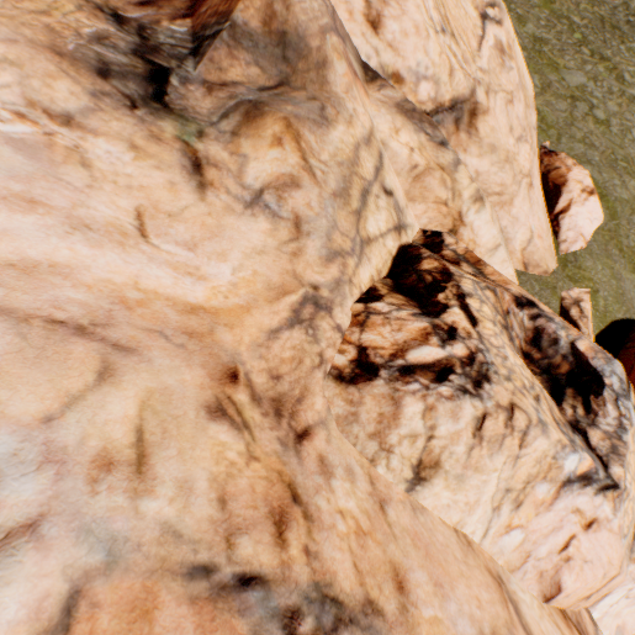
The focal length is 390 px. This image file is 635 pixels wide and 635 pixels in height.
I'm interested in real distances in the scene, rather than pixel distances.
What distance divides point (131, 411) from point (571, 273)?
41.8 ft

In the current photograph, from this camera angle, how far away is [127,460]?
2658mm

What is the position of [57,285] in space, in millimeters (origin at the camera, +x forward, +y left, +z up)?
(3212, 2060, 255)

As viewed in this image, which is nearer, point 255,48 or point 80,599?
point 80,599

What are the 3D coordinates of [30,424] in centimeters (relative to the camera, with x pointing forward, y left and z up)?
(244, 172, -64)

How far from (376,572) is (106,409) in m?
2.36

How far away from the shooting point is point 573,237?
12.1 metres

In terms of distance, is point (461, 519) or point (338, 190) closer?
point (461, 519)

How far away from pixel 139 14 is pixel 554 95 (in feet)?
52.9

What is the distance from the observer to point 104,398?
2862mm

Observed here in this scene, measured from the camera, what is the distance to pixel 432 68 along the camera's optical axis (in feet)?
30.4

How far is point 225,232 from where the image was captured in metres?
4.85

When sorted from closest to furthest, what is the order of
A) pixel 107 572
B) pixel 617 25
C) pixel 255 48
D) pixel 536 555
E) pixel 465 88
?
pixel 107 572
pixel 536 555
pixel 255 48
pixel 465 88
pixel 617 25

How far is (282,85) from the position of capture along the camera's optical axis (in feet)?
21.2

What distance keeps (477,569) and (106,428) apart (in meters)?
3.64

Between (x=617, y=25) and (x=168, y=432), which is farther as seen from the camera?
(x=617, y=25)

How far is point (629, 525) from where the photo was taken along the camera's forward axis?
5192 mm

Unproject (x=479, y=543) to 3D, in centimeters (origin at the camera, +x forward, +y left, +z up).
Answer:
(429, -178, -248)

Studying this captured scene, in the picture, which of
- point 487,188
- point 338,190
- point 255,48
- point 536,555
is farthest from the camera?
point 487,188

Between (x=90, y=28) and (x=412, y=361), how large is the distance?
6253 millimetres

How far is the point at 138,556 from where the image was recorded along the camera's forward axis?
7.57 feet

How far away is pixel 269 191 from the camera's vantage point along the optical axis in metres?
5.28

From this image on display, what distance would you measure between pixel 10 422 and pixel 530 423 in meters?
4.65
